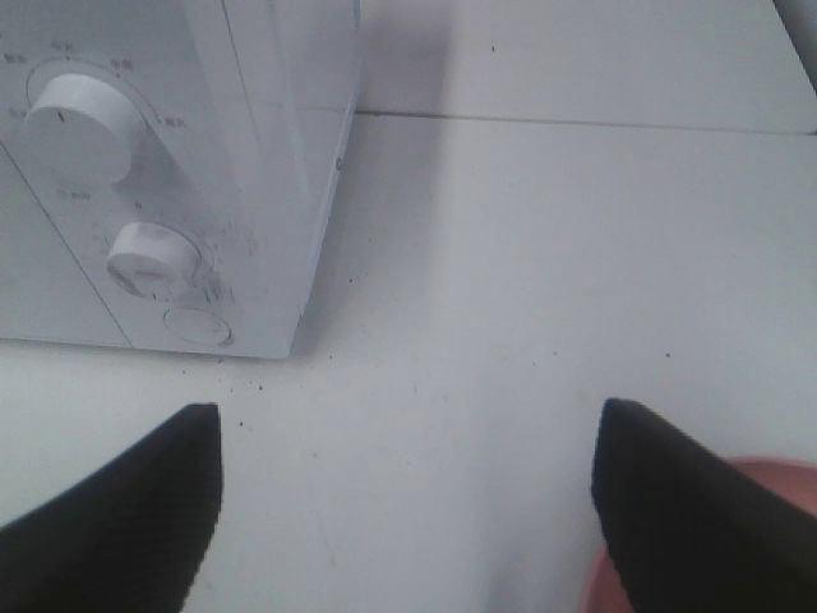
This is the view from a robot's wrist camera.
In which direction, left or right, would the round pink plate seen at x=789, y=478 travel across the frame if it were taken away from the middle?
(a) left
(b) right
b
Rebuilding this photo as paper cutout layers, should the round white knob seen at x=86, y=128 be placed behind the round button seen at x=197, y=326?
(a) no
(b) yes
a
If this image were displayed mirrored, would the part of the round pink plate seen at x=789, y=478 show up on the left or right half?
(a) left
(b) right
a
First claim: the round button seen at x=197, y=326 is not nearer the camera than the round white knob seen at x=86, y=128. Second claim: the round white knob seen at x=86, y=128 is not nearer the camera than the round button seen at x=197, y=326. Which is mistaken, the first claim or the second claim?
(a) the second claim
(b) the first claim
a
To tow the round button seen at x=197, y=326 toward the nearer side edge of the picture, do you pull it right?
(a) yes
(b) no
b
